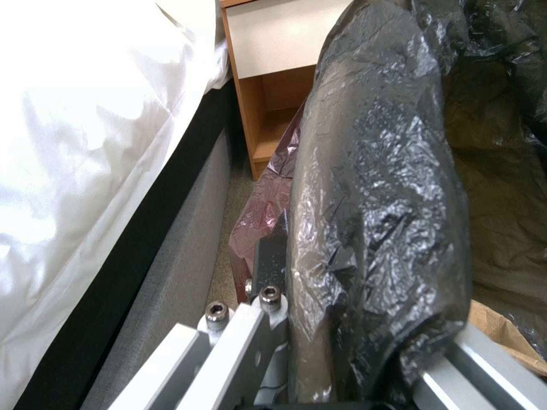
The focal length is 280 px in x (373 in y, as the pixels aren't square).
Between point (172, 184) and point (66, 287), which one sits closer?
point (66, 287)

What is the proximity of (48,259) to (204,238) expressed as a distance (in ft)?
1.24

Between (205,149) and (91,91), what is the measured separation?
347 millimetres

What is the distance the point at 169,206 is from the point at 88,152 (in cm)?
20.3

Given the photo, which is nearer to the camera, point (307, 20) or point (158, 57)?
point (158, 57)

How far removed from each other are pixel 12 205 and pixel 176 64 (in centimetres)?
27.4

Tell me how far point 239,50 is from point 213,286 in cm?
46.9

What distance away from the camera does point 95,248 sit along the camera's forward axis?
1.103 feet

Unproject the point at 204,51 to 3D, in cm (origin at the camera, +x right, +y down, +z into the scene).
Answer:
(-11.6, -20.5, 48.7)

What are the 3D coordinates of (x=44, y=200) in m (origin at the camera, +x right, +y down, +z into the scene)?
(-0.230, -0.005, 0.280)

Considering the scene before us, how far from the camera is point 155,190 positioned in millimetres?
473

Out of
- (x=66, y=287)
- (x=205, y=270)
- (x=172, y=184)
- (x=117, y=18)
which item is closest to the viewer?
(x=66, y=287)

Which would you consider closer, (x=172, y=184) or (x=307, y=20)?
(x=172, y=184)

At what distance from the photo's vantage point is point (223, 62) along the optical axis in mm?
748

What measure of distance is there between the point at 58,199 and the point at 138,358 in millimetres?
194

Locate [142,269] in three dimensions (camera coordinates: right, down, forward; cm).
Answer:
(-20.9, 7.6, 45.1)

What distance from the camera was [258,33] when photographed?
0.72m

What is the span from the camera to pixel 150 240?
18.36 inches

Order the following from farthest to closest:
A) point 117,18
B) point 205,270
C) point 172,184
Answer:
1. point 205,270
2. point 172,184
3. point 117,18

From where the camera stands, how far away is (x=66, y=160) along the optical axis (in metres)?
0.30

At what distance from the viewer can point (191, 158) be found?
596mm

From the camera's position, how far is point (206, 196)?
677 millimetres

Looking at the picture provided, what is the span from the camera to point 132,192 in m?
0.39
